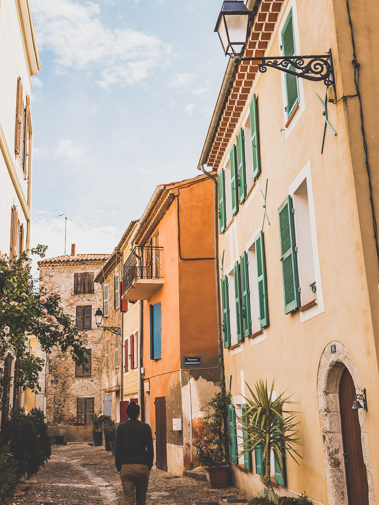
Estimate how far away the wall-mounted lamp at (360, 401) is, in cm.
555.9
